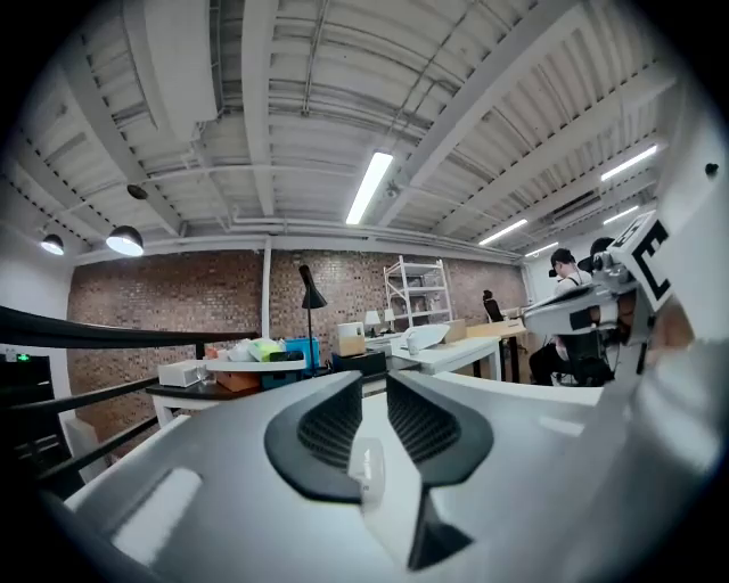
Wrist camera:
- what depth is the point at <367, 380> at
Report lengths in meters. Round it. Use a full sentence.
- From where the picture was taken, the point at <367, 380> is about 0.64 meters away.
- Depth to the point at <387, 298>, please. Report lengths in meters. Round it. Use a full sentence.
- From the viewpoint of this photo, the point at <387, 298> is 3.21 meters away.
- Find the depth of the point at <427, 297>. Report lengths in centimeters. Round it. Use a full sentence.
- The distance from the camera to the point at <427, 297> is 343 centimeters.
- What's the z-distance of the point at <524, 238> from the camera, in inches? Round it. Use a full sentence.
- Along the camera's viewing axis, the point at <524, 238> is 162 inches out.
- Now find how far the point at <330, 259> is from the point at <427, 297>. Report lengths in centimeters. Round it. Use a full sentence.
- The vector from the point at <427, 297> to the point at <330, 259> has a length of 207 centimeters.
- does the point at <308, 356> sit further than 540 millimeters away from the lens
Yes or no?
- Yes
